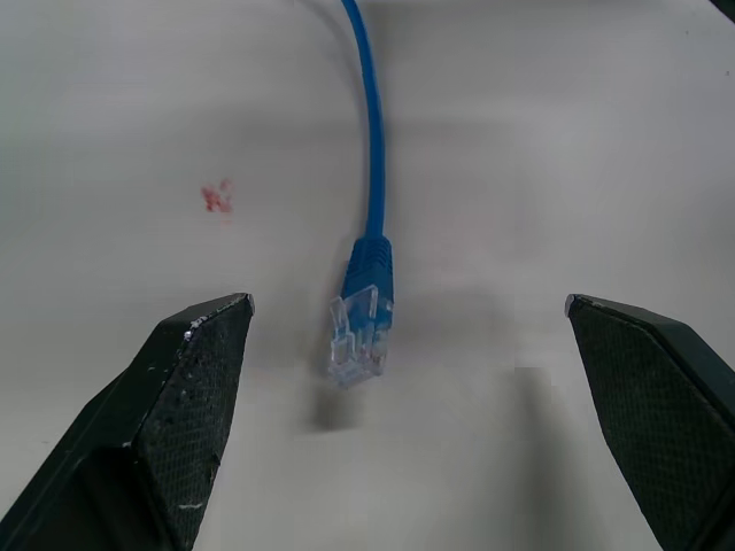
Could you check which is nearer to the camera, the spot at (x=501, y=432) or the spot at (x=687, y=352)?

spot at (x=687, y=352)

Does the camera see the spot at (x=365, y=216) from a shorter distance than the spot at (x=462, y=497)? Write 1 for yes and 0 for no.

0

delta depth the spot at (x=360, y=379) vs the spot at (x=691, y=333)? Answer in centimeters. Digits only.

2.9

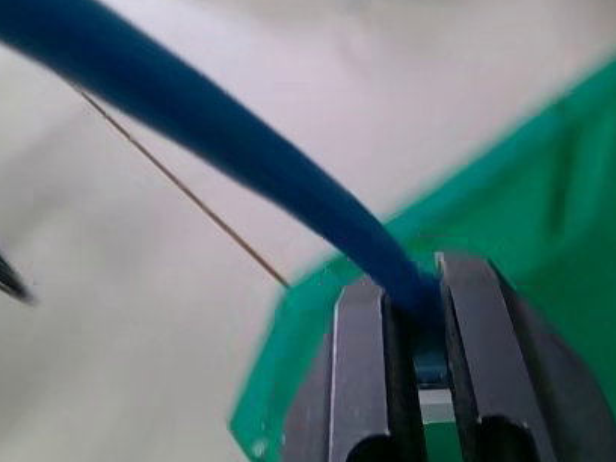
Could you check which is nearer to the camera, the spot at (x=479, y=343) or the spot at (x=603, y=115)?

spot at (x=479, y=343)

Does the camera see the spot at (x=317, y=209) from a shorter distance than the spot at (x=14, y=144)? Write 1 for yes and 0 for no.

1

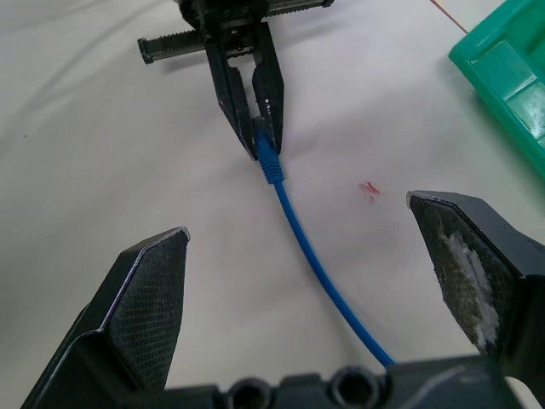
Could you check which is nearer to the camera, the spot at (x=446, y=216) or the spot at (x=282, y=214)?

spot at (x=446, y=216)

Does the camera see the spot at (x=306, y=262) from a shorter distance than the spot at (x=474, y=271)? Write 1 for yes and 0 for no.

0

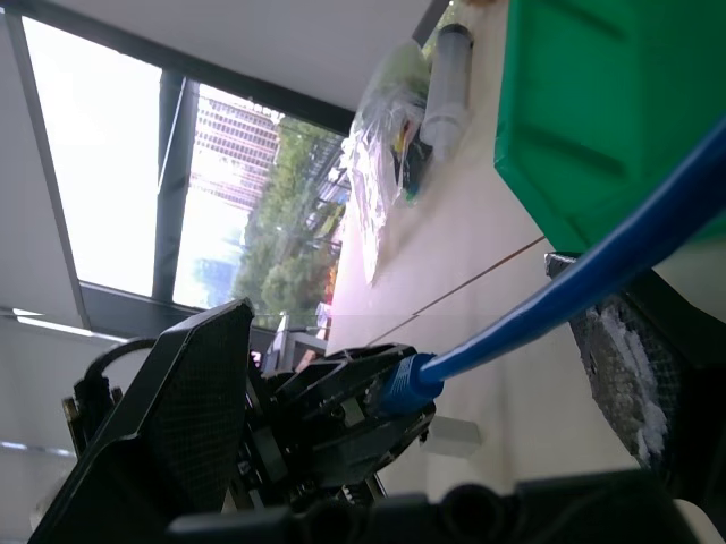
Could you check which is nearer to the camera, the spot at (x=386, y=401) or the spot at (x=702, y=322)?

spot at (x=702, y=322)

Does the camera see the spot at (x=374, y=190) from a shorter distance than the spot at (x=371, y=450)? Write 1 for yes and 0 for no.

0

